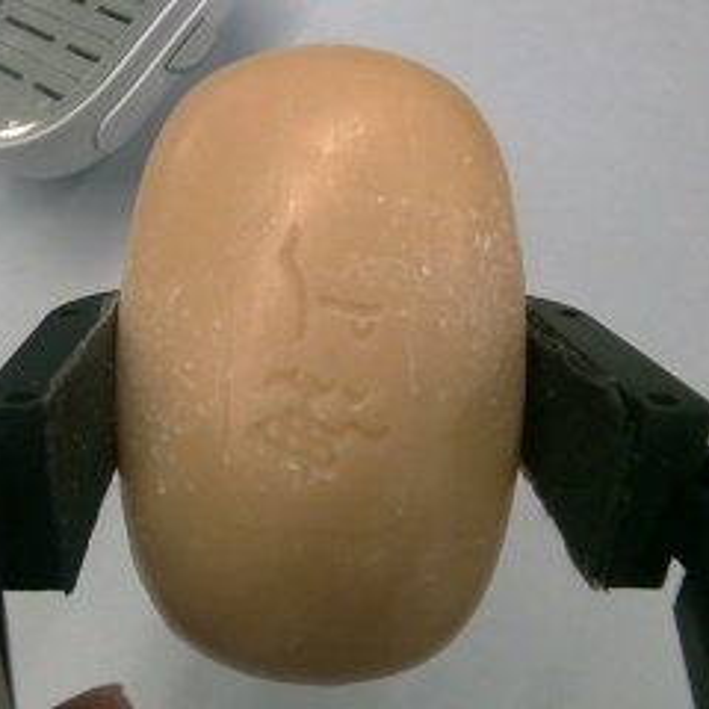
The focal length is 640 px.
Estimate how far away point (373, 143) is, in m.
0.077
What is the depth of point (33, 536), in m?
0.075
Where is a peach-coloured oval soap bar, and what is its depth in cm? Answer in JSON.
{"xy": [320, 361], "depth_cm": 7.4}
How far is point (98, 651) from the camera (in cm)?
20.4
